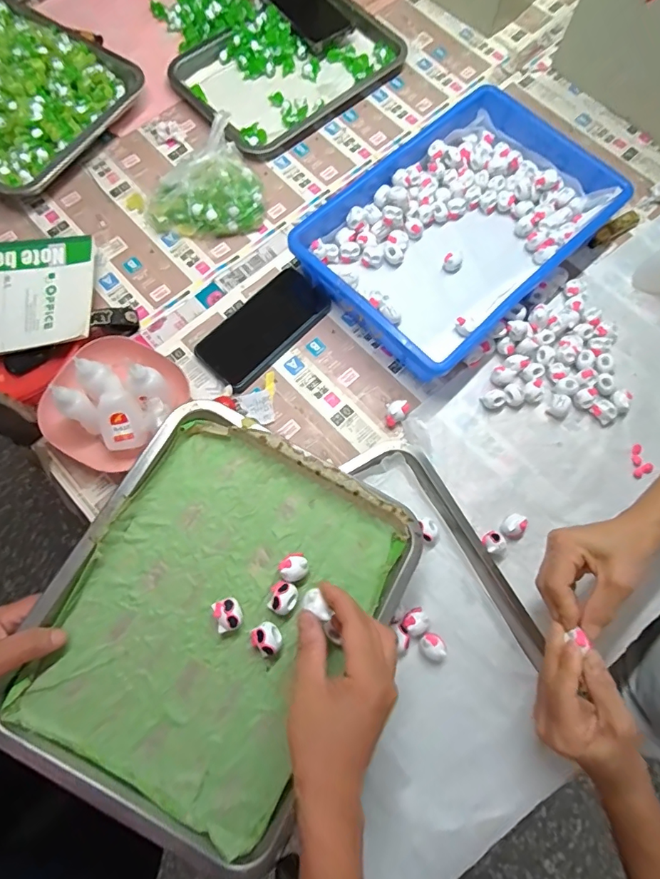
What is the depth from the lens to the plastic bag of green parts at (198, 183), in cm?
59.1
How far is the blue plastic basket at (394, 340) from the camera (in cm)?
57.5
